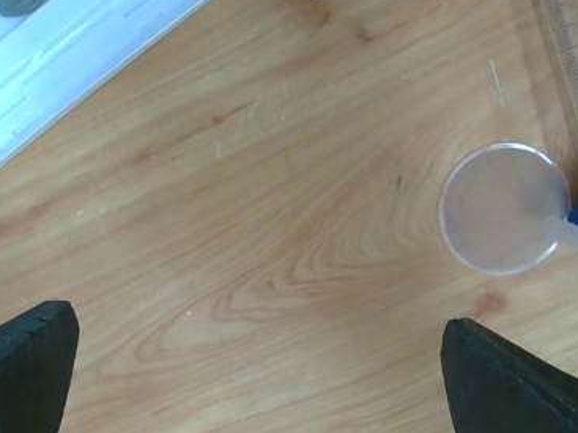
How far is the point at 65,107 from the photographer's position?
0.975 ft

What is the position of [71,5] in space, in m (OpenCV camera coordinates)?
(-0.095, -0.092, 0.294)

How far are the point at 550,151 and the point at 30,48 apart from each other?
24.2cm

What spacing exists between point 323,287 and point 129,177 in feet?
0.34

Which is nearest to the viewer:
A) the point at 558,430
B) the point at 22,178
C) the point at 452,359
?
the point at 558,430

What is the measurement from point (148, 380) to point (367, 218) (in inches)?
5.21

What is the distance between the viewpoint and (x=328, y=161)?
31.9 cm

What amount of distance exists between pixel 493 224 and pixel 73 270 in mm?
201

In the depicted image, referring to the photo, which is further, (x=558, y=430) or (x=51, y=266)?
(x=51, y=266)

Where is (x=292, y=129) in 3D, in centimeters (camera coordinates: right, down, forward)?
(0.1, -4.0, 31.6)

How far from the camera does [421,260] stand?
32.9 cm

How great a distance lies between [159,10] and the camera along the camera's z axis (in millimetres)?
298

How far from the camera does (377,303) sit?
33.1 centimetres

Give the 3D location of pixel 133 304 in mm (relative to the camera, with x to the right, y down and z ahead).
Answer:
(-75, 42, 322)

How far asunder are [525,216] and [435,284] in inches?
2.10

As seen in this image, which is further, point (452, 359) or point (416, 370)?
point (416, 370)

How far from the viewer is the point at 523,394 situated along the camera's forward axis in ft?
0.34

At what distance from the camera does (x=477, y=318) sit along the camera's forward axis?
0.34m

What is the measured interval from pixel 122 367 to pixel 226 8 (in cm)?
17.6

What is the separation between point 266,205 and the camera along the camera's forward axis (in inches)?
12.59

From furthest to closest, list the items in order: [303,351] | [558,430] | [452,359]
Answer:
[303,351], [452,359], [558,430]

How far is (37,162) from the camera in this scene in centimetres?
30.9

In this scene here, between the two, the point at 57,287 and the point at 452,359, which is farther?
the point at 57,287
